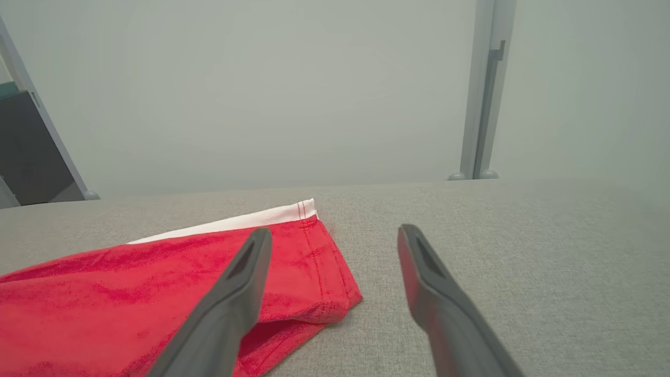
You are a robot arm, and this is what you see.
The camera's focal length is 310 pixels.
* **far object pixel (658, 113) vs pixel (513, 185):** pixel (658, 113)
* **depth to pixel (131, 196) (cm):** 80.9
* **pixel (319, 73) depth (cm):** 63.0
